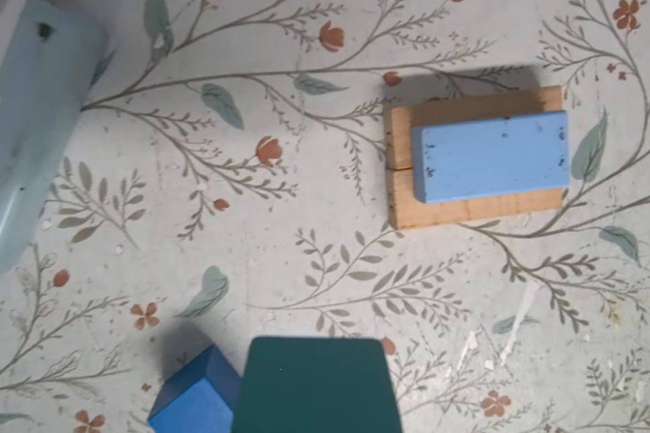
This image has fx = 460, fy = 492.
Roughly how long would you say the light blue block at <483, 158> is?
Answer: 2.4 in.
When you look at this picture and think about how far things are from the camera, which would you say is nearer, the light blue block at <483, 158> or the teal cube at <315, 423>?
Answer: The teal cube.
How far is the dark blue block at <193, 406> away from the light blue block at <483, 158>?
Answer: 5.8 in.
What's the depth of the dark blue block at <193, 406> in this frame?
Answer: 7.2 in.
